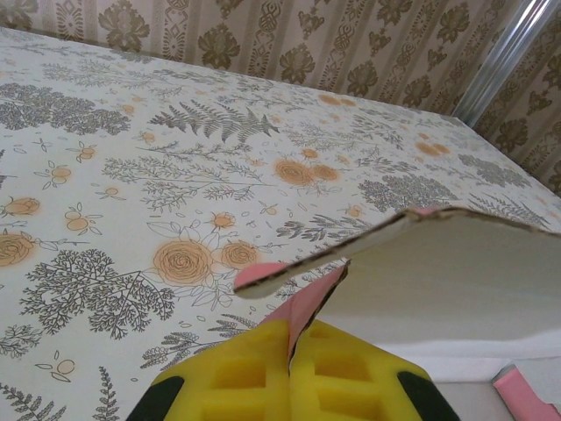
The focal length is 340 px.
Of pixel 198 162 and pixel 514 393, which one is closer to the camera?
pixel 514 393

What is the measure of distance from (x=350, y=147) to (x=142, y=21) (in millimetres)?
361

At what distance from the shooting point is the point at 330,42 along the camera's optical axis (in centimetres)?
60.1

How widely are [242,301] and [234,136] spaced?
22.2 cm

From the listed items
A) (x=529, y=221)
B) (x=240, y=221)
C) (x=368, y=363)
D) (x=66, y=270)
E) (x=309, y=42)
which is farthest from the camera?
(x=309, y=42)

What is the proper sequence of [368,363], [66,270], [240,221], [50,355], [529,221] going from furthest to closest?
[529,221], [240,221], [66,270], [50,355], [368,363]

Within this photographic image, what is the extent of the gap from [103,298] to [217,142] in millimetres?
216

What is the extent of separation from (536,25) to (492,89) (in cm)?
12.6

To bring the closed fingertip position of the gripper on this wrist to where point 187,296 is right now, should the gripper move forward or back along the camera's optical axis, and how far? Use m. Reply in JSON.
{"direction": "forward", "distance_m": 0.126}

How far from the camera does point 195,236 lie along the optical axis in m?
0.260

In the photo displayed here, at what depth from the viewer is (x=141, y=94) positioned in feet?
1.330

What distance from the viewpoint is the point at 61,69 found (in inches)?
15.53

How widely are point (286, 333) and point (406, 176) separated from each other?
0.405 metres

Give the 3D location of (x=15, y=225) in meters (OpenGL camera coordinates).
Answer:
(-0.175, -0.010, -0.221)

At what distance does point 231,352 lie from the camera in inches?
2.90

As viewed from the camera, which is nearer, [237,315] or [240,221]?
[237,315]

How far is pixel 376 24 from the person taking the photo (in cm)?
60.2

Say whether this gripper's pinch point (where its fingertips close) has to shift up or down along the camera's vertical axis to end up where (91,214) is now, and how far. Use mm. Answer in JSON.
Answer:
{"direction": "up", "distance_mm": 32}

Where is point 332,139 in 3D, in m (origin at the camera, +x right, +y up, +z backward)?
(0.067, 0.099, -0.468)

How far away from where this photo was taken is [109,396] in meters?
0.165

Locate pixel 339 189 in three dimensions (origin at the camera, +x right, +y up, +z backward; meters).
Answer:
(0.061, 0.024, -0.374)

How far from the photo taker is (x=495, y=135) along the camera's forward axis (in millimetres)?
724

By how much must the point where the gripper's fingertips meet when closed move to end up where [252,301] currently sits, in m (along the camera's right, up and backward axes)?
(-0.023, -0.026, -0.137)

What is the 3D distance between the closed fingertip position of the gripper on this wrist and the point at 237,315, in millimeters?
133

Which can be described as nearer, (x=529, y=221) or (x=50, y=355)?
(x=50, y=355)

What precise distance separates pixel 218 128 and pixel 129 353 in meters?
0.275

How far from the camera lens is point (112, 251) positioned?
228 millimetres
